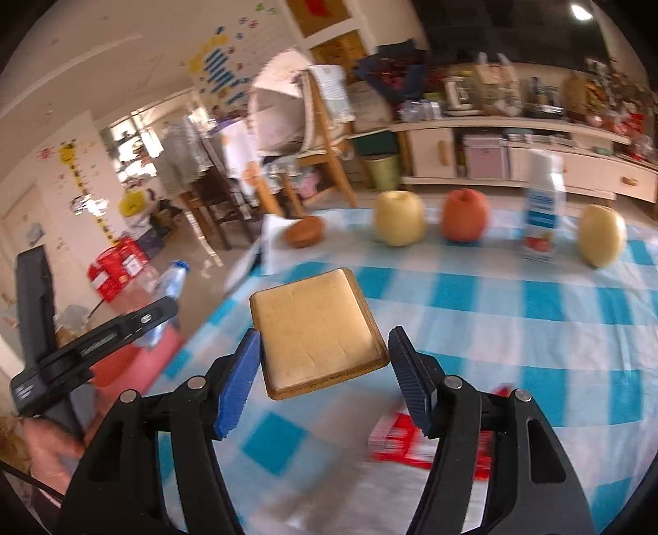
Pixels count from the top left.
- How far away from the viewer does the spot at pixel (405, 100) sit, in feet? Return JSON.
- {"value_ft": 3.6}
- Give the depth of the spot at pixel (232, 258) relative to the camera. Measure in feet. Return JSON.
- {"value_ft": 5.3}
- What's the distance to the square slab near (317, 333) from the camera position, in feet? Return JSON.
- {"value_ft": 0.4}
